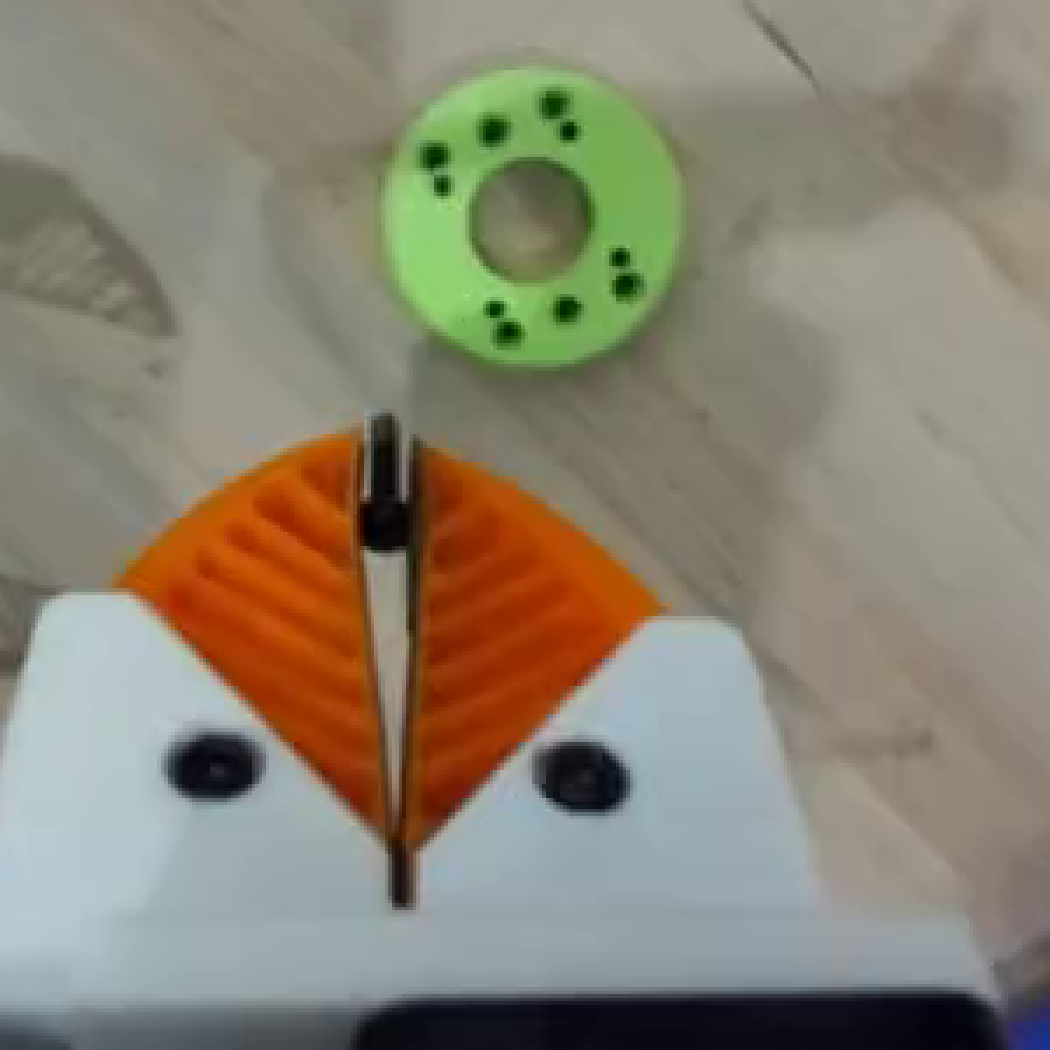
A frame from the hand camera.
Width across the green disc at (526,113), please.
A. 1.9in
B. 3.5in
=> B.
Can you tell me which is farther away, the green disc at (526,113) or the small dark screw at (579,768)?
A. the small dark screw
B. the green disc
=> B.
